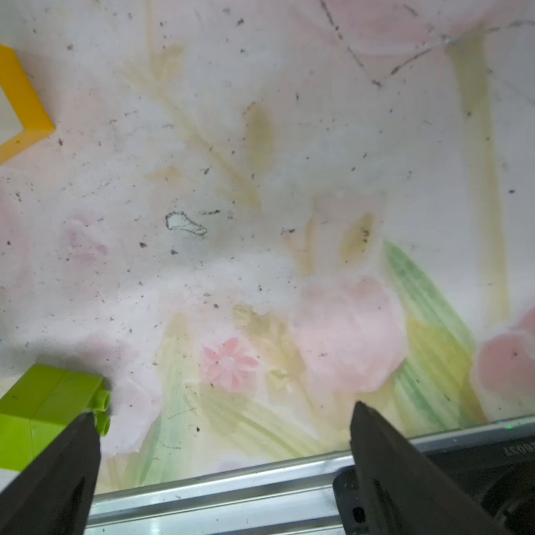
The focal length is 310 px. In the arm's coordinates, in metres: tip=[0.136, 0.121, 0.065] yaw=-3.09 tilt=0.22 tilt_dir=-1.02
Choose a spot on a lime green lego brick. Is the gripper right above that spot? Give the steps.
Lime green lego brick: at (11, 413)
Spot straight below the gripper: (238, 329)
Gap right in the image ≈ -0.100 m
Gap up in the image ≈ -0.029 m
Image right, in the arm's axes = (cos(yaw), sin(yaw)) = (cos(-3.09), sin(-3.09)) = (-0.999, -0.052)
Image up, in the arm's axes = (-sin(yaw), cos(yaw)) = (0.052, -0.999)
Move = gap right · image right + gap up · image up = -0.100 · (-0.999, -0.052) + (-0.029) · (0.052, -0.999) = (0.098, 0.034) m
New position = tip + move = (0.136, 0.121) + (0.098, 0.034) = (0.234, 0.155) m
Length of the move = √(0.098² + 0.034²) = 0.104 m
Lined up (within 0.02 m)? 0.104 ≥ 0.02, so no
